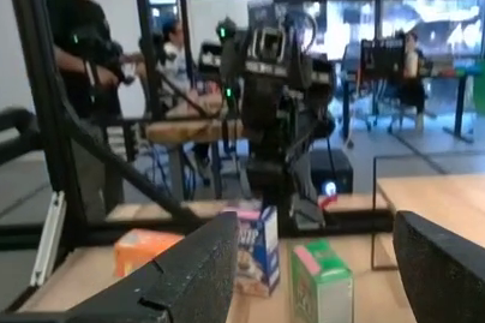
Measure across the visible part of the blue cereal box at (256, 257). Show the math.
Actual size: about 13.3 cm
Edge pixels: (248, 201), (263, 295)
Apparent size = sqrt((263 - 248)^2 + (295 - 201)^2) = 95 px
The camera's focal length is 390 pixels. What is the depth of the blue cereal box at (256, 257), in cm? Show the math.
Distance = focal length * actual size / apparent size = 390 * 13.3 / 95 = 54.6 cm
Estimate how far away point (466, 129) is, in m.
4.564
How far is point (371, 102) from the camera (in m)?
4.566
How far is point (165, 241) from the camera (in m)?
0.452
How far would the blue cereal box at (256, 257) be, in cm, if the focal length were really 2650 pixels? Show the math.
Distance = focal length * actual size / apparent size = 2650 * 13.3 / 95 = 371.0 cm
